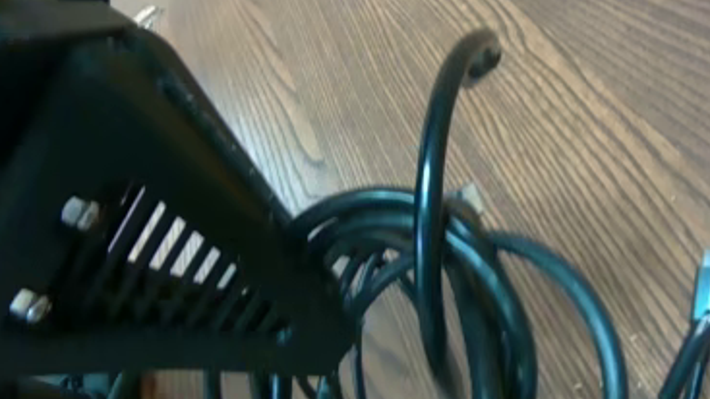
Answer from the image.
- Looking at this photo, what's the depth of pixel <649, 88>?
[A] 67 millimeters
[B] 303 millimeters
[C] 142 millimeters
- [B]
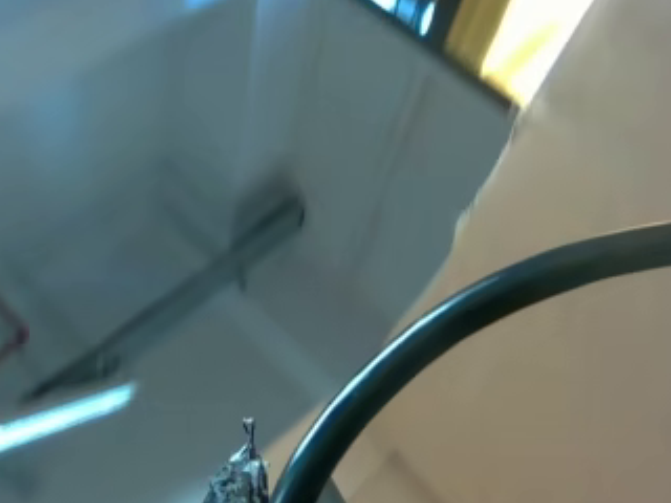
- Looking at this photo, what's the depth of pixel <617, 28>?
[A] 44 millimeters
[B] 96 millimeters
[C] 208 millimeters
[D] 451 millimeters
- [D]
